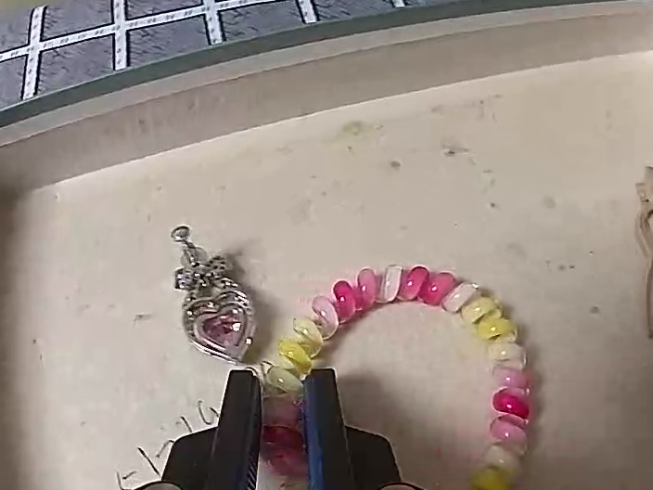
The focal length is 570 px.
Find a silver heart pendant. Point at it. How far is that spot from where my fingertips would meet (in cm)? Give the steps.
Where the fingertips would meet: at (283, 389), depth ≈ 13.1 cm
Silver heart pendant: at (221, 323), depth ≈ 13.9 cm
Forward = object depth - fingertip depth = 13.9 - 13.1 = 0.8 cm
Right of the fingertips ≈ -1.5 cm
Down from the fingertips ≈ -1.4 cm
Straight-line distance = √(forward² + right² + down²) = √(0.8² + (-1.5)² + (-1.4)²) = 2.2 cm
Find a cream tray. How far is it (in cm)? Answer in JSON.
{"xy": [465, 51], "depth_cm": 18.1}
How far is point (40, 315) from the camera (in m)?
0.149
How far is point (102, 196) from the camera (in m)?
0.170
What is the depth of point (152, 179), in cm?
17.2
